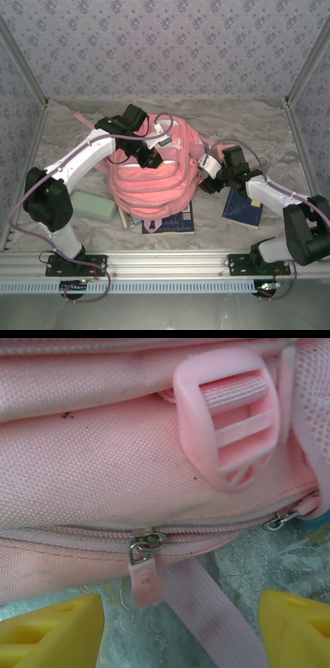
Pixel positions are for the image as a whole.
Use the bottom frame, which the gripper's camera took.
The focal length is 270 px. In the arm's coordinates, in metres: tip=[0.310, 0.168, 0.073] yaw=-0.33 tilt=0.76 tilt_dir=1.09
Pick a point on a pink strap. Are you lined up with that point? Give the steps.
Pink strap: at (197, 614)
Going straight down, the gripper lands at: (166, 597)
Error right in the picture ≈ 0.017 m
Error up in the picture ≈ -0.009 m
Picture right, in the arm's axes = (cos(yaw), sin(yaw)) = (cos(-0.33), sin(-0.33)) = (0.946, -0.324)
Picture up, in the arm's axes = (-sin(yaw), cos(yaw)) = (0.324, 0.946)
Move = error right · picture right + error up · picture up = 0.017 · (0.946, -0.324) + (-0.009) · (0.324, 0.946) = (0.013, -0.014) m
Target = tip + move = (0.310, 0.168) + (0.013, -0.014) = (0.323, 0.154) m
Distance to move = √(0.013² + (-0.014)²) = 0.019 m
Lined up (within 0.02 m)? 0.019 < 0.02, so yes
